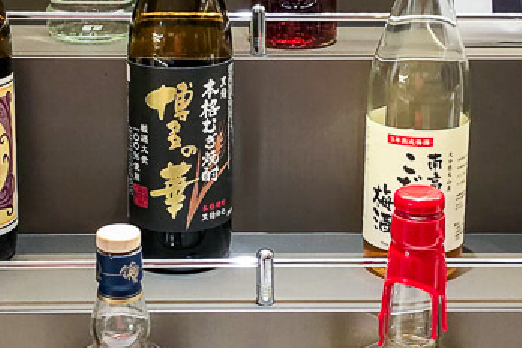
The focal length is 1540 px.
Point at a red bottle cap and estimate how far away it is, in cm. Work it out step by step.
Pixel: (417, 251)
Endpoints: (420, 186), (431, 336)
Apparent span = √((431 − 420)² + (336 − 186)²) = 150 px
True span ≈ 9.9 cm
Distance = focal length × true span ÷ apparent span = 1540 × 9.9 ÷ 150 = 101.6 cm
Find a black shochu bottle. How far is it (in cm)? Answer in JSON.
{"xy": [182, 89], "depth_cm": 112.1}
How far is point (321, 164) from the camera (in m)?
1.233
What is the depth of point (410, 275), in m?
1.026
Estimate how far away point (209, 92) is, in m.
1.130
